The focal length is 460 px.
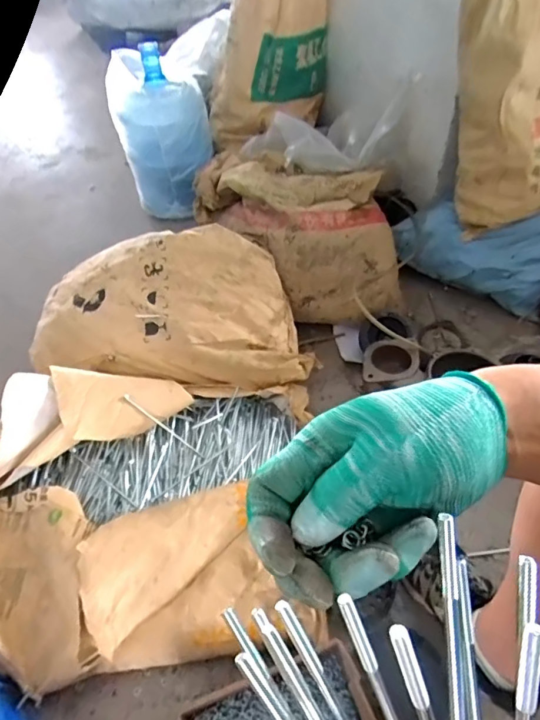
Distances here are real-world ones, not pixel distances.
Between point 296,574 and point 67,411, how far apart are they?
0.655 meters

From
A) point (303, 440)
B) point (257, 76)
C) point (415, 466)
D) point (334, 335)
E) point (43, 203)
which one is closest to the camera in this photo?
point (415, 466)

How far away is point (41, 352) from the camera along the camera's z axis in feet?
3.135

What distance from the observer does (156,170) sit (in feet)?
4.588

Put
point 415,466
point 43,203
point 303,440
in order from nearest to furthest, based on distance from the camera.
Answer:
point 415,466, point 303,440, point 43,203

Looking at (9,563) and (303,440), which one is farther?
(9,563)

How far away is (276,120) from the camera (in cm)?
115.3

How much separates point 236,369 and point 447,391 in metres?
0.692

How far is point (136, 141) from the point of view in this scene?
1.352 metres

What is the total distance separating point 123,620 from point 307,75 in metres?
1.457

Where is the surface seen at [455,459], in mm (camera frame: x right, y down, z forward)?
(87, 46, 213)

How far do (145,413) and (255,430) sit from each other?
0.729 ft

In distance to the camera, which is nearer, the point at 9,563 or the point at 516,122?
the point at 9,563

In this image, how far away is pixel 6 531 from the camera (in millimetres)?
747

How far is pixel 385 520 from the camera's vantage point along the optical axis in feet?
0.808

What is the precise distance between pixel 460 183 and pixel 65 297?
2.980 feet

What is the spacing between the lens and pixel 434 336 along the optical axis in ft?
3.614

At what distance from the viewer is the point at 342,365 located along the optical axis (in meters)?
1.058

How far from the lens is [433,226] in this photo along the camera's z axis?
1153mm

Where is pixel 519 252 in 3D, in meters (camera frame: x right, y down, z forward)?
(0.567, -0.245, 1.035)

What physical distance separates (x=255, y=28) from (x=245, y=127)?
0.908 feet

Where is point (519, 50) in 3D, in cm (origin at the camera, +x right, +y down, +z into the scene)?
(49.6, -61.6, 90.7)
